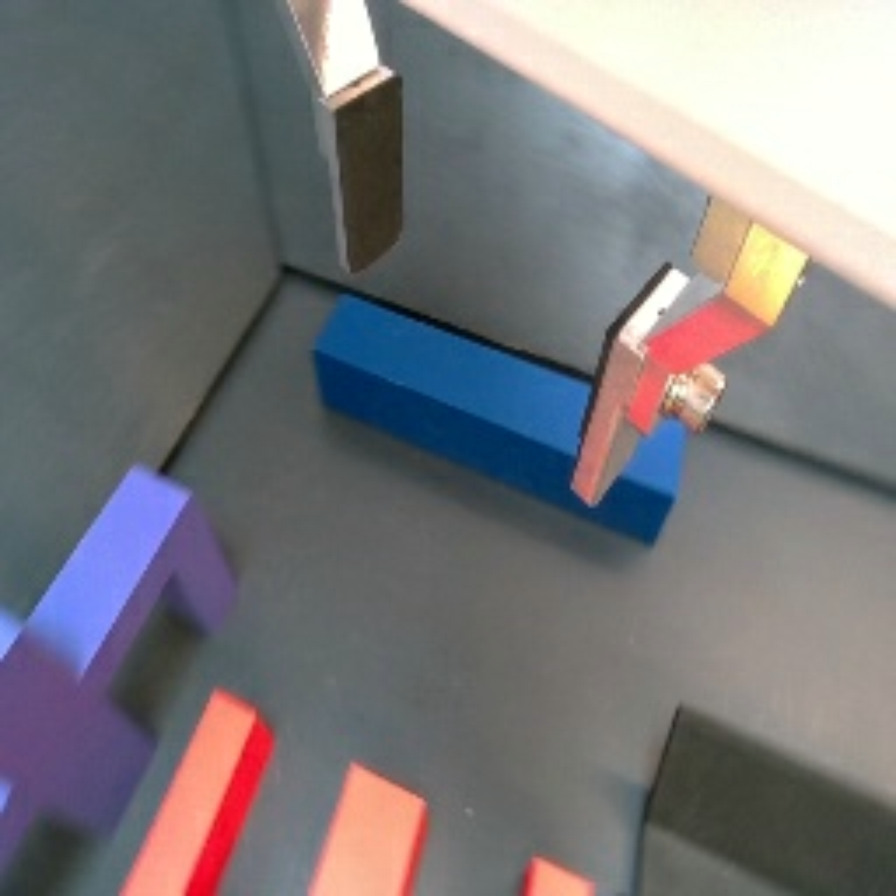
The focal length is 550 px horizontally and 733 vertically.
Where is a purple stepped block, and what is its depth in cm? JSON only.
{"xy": [71, 754], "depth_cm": 19.5}
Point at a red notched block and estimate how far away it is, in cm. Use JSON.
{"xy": [197, 827], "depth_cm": 20.3}
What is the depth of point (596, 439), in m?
0.135
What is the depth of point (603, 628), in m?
0.269
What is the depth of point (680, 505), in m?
0.301
